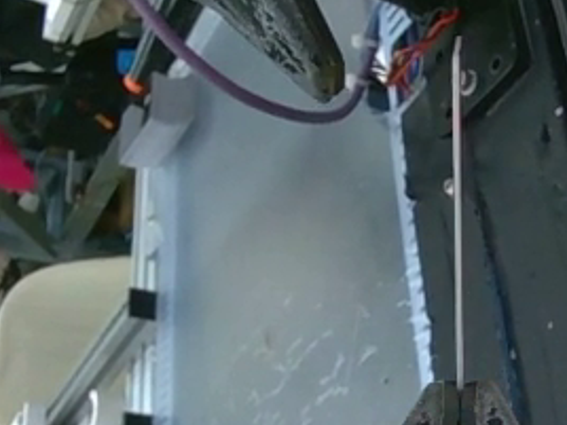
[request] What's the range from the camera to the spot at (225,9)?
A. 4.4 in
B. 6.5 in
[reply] B.
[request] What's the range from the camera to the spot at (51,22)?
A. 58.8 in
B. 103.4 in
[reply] A.
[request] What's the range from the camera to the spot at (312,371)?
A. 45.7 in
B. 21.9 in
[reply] B.
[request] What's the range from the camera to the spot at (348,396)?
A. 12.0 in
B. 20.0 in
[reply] B.
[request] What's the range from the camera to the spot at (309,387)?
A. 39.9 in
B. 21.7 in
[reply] B.
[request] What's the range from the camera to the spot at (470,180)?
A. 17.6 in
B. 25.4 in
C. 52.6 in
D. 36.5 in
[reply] A.
